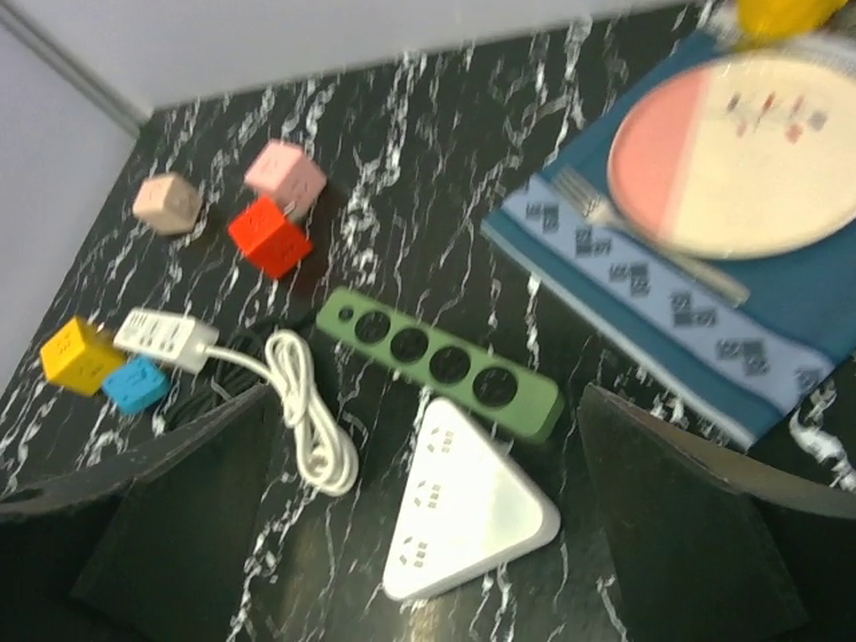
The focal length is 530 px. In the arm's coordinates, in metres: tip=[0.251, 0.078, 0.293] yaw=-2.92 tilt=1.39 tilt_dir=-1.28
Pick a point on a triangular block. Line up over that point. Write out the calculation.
Triangular block: pixel (468, 508)
Going straight down, the gripper lands at: (575, 528)
Gap right in the picture ≈ -0.066 m
Gap up in the picture ≈ 0.012 m
Picture right, in the arm's axes = (cos(yaw), sin(yaw)) = (cos(-2.92), sin(-2.92)) = (-0.976, -0.220)
Picture up, in the arm's axes = (-sin(yaw), cos(yaw)) = (0.220, -0.976)
Move = gap right · picture right + gap up · picture up = -0.066 · (-0.976, -0.220) + 0.012 · (0.220, -0.976) = (0.067, 0.003) m
Target = tip + move = (0.251, 0.078) + (0.067, 0.003) = (0.318, 0.081) m
Length of the move = √(0.067² + 0.003²) = 0.067 m
Already lined up (within 0.02 m)? 0.067 ≥ 0.02, so no
